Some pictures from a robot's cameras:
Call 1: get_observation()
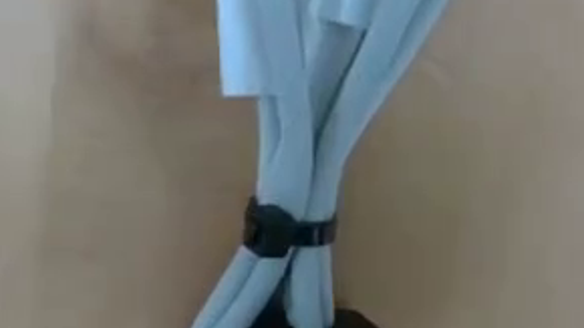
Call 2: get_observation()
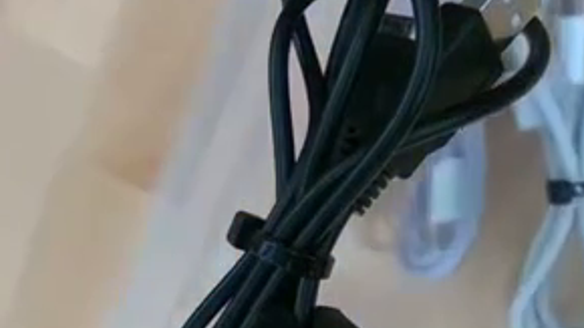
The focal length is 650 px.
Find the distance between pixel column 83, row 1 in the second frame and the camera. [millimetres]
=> 243 millimetres from the camera.
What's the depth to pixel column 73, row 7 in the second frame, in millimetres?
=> Roughly 244 millimetres from the viewpoint.
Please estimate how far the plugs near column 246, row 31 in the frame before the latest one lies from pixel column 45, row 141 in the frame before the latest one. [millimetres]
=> About 38 millimetres.
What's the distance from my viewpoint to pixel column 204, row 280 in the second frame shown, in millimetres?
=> About 234 millimetres.
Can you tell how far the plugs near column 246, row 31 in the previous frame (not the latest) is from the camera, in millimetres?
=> 93 millimetres, roughly.
